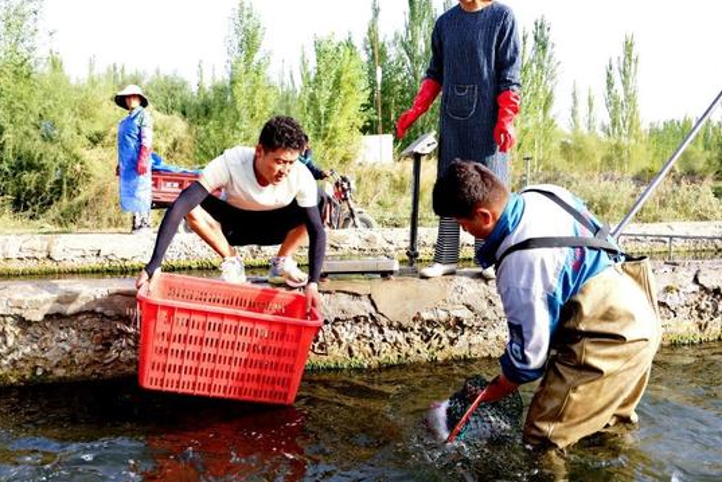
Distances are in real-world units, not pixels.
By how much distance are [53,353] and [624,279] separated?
2.92 m

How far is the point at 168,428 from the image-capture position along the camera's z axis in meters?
3.32

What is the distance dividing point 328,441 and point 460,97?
232 centimetres

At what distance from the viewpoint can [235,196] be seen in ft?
13.1

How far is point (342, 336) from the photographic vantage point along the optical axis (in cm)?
432

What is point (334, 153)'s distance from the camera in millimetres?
15587

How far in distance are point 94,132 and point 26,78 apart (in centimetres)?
148

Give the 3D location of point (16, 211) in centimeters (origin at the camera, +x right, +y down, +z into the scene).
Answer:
(-603, -52, 1260)

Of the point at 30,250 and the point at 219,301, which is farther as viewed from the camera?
the point at 30,250

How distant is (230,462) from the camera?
9.72 feet

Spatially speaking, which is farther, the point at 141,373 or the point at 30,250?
the point at 30,250

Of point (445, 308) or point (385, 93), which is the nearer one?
point (445, 308)

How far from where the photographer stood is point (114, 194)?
1229 centimetres

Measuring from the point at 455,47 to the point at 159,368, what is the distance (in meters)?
2.63

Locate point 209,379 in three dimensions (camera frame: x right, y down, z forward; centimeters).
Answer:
(-69, 63, 327)

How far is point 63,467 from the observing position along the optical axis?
9.35ft

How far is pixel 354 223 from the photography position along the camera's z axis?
10.2 meters

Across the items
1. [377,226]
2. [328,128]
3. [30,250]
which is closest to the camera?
[30,250]

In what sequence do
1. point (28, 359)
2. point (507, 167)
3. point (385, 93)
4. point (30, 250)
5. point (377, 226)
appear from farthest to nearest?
1. point (385, 93)
2. point (377, 226)
3. point (30, 250)
4. point (507, 167)
5. point (28, 359)

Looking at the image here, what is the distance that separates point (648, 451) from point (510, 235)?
4.11ft

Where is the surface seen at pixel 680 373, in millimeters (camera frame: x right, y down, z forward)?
(1899, 791, 4387)

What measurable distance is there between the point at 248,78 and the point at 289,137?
35.7ft

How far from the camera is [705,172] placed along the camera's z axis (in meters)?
21.2
